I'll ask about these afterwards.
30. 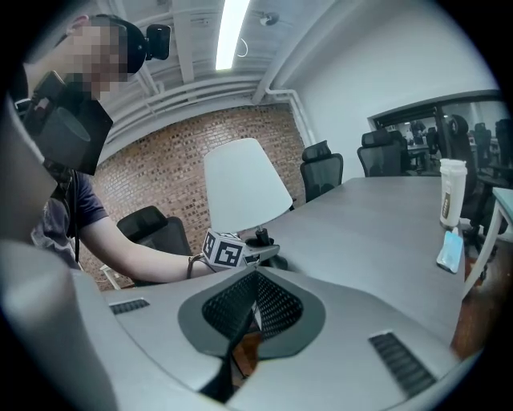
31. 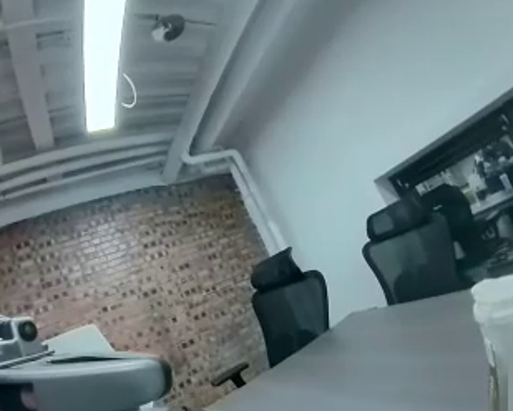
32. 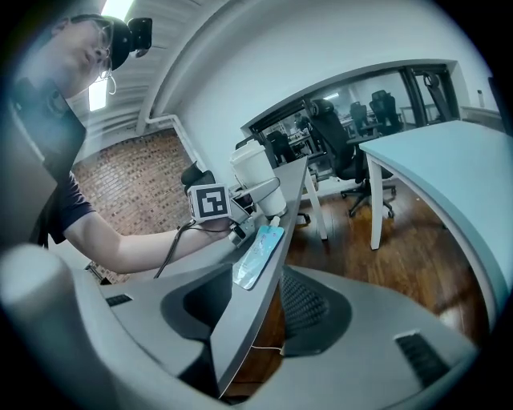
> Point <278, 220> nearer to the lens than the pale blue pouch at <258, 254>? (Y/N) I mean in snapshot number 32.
N
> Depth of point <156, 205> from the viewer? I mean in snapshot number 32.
Point <156, 205> sits about 1637 mm away.
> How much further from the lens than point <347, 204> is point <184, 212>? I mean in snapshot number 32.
818 mm behind.
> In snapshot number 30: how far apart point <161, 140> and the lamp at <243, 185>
Roughly 2157 mm.
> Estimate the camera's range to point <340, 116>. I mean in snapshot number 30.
It's about 1300 mm away.
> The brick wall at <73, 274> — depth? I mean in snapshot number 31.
It's roughly 1598 mm from the lens.
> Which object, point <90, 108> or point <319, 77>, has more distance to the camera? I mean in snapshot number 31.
Point <319, 77>, by depth.
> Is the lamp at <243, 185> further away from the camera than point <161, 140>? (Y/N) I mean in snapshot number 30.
N
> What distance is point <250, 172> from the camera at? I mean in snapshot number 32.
Roughly 251 mm from the viewpoint.
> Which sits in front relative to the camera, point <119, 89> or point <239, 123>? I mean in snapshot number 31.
Point <119, 89> is the nearer one.
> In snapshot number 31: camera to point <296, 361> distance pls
Maybe 771 mm.
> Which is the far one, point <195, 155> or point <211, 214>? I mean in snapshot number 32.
Point <195, 155> is deeper.
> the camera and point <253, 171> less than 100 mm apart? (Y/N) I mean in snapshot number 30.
N
